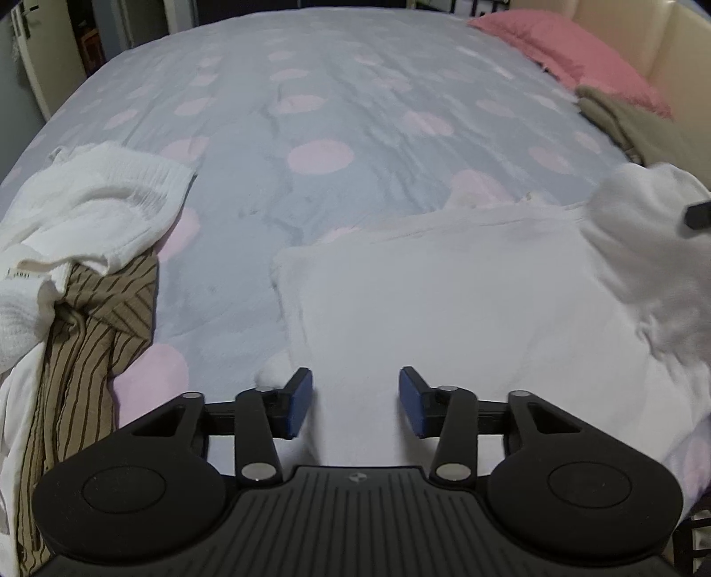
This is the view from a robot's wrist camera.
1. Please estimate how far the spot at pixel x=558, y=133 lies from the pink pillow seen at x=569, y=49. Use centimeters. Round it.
about 61 cm
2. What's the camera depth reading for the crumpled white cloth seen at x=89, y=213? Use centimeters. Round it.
about 22 cm
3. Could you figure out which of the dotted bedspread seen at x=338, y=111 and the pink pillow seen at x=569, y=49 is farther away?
the pink pillow
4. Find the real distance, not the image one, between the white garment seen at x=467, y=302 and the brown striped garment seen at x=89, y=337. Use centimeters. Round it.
about 30 cm
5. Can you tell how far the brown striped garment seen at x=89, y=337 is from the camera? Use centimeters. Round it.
about 19 cm
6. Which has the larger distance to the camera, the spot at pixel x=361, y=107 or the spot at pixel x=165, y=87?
the spot at pixel x=165, y=87
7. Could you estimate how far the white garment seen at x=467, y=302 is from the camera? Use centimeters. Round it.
about 25 cm
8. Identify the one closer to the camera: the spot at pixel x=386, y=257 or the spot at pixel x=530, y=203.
the spot at pixel x=386, y=257
